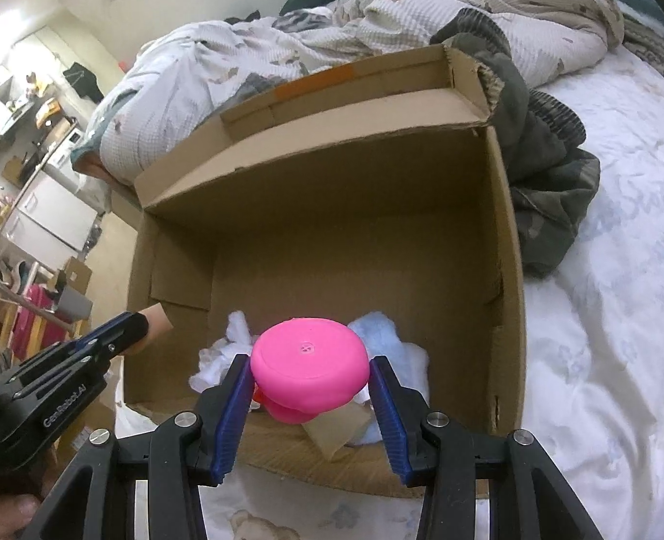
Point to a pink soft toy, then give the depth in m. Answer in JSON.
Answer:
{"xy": [310, 364], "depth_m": 0.105}

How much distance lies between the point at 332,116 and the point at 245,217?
0.122m

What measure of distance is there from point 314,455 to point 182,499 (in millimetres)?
128

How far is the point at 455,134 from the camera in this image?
0.137 meters

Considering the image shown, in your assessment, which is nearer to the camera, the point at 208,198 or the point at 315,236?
the point at 208,198

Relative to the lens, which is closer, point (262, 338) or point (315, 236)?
point (262, 338)

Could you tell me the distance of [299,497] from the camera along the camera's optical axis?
0.626 ft

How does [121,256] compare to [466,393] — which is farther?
[121,256]

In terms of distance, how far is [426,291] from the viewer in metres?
0.220

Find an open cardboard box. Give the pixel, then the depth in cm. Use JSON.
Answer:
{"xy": [504, 262], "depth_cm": 13.4}

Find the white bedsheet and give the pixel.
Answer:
(606, 340)

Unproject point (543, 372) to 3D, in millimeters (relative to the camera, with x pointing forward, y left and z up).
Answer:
(176, -164, -74)

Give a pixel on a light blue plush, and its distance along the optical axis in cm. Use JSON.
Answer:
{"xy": [383, 340], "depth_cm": 17.4}

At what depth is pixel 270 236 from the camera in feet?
0.963

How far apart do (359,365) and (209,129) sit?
1.124 ft

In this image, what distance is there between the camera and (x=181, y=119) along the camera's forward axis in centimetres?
41.9

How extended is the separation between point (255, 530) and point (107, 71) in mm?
3908

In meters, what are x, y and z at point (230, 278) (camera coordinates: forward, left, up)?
(0.302, 0.107, -0.009)

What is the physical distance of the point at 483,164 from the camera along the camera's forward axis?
15.7 cm

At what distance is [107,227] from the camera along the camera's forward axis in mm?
1961

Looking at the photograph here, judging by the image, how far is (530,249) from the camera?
19.2 centimetres
